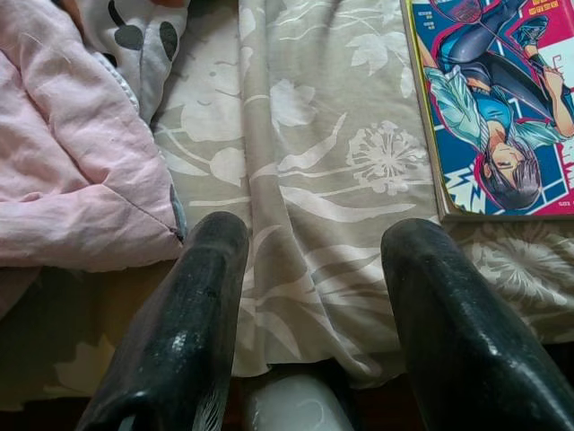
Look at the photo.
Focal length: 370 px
Question: Find the difference in distance from the camera, the surface at 522,17 versus the surface at 245,175. In m, please.
Answer: Taking the surface at 245,175 as the reference, the surface at 522,17 is farther away by 0.055 metres.

Question: What's the camera depth reading for the surface at 229,139? In m, please.
Answer: The camera's distance to the surface at 229,139 comes out to 0.261 metres.

Question: From the camera, how far is the surface at 528,129? In m, please.
Answer: From the viewpoint of this photo, the surface at 528,129 is 0.273 metres away.

Question: Depth check: which is nearer the camera, the surface at 434,185 or the surface at 162,187?
Answer: Of the surface at 434,185 and the surface at 162,187, the camera is closer to the surface at 162,187.

Question: What distance separates the surface at 317,47 from the camera? In m, please.
Answer: Measured from the camera, the surface at 317,47 is 0.295 metres away.

